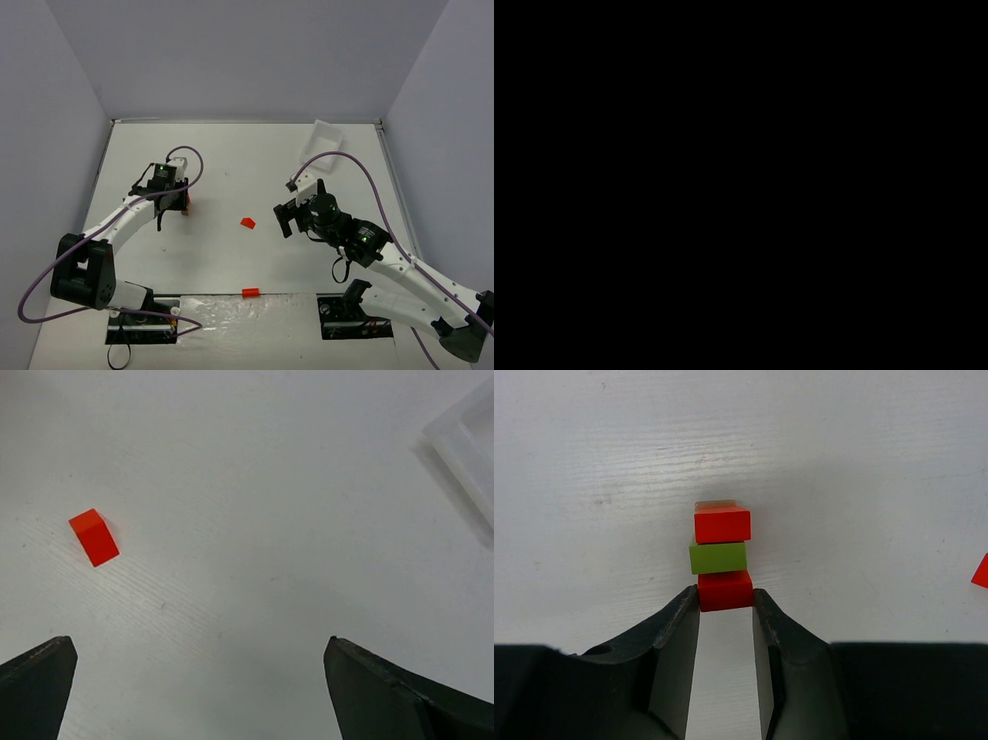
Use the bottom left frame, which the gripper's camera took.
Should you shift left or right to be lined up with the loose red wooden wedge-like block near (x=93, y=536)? left
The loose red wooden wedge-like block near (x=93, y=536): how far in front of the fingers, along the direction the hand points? 0.174m in the pointing direction.
